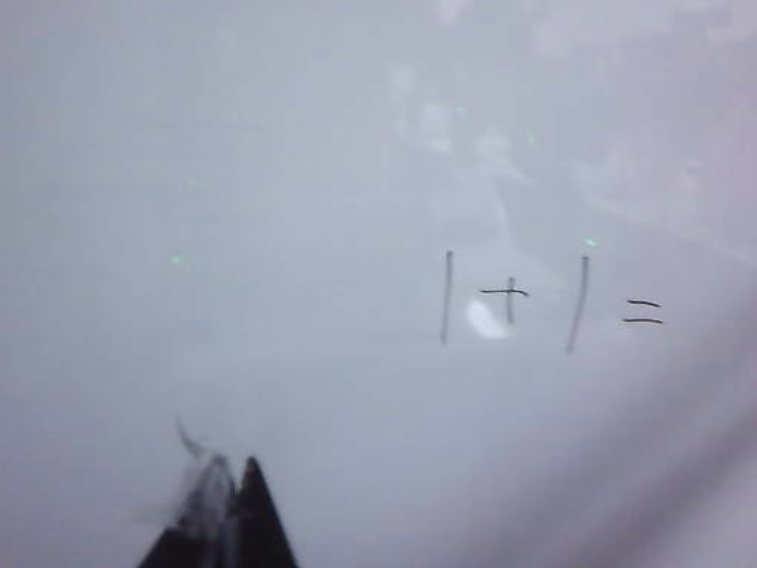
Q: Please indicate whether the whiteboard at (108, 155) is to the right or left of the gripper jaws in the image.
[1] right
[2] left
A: 2
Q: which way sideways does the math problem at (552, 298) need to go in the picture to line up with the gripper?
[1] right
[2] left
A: 2
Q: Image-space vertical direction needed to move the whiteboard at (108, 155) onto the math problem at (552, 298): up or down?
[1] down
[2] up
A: 1
